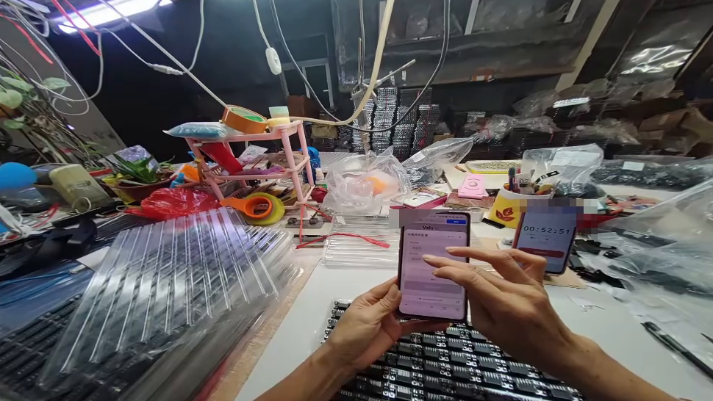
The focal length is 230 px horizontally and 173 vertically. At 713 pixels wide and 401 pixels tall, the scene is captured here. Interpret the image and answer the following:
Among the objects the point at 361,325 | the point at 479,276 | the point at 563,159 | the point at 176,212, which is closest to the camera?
the point at 479,276

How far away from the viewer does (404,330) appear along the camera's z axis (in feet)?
0.837

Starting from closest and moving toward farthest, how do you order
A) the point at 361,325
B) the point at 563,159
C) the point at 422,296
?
the point at 361,325 < the point at 422,296 < the point at 563,159

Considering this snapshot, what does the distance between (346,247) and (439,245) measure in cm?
28.3

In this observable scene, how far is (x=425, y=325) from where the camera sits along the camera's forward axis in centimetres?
25.1

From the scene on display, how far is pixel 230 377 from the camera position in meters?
0.260

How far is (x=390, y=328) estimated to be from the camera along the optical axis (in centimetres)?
25.0

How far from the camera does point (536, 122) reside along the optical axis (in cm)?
254.5

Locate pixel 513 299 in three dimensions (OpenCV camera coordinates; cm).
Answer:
(11.6, 9.9, 17.3)

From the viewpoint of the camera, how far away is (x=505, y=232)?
589mm

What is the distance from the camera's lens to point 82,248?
0.449 m

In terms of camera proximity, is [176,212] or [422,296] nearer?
[422,296]

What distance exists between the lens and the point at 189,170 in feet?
2.467

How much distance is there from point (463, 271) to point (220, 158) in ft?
2.140

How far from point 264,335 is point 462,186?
2.548 feet

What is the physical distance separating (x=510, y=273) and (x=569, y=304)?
30.8 centimetres

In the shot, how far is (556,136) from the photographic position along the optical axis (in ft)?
8.043

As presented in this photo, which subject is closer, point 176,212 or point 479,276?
point 479,276

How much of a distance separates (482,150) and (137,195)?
2982mm

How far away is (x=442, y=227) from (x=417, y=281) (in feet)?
0.285

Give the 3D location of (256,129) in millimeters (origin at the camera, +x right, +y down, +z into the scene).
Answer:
(-253, -236, 580)

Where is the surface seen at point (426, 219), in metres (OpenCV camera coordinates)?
(0.080, 0.030, 0.277)
